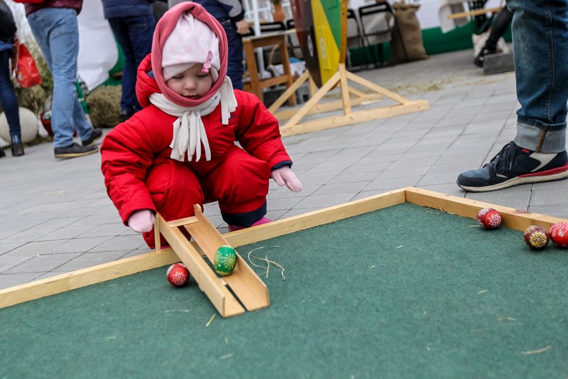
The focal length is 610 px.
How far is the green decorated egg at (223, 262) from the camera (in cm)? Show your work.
Endpoints: (225, 245), (225, 276)
Real size ≈ 8.7 cm
Size in the image = 276 - 245 = 31 px
Depth = focal length × real size / size in the image = 610 × 8.7 / 31 = 171.2 cm
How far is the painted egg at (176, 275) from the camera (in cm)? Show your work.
Endpoints: (178, 262), (178, 287)
Real size ≈ 7.2 cm
Size in the image = 287 - 262 = 25 px
Depth = focal length × real size / size in the image = 610 × 7.2 / 25 = 175.7 cm
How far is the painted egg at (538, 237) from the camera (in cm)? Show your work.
Endpoints: (523, 237), (549, 238)
Real size ≈ 7.0 cm
Size in the image = √((549 - 523)² + (238 - 237)²) = 26 px
Depth = focal length × real size / size in the image = 610 × 7.0 / 26 = 164.2 cm
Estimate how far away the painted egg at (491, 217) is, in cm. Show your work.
Endpoints: (477, 218), (502, 218)
Real size ≈ 7.6 cm
Size in the image = 502 - 477 = 25 px
Depth = focal length × real size / size in the image = 610 × 7.6 / 25 = 185.4 cm
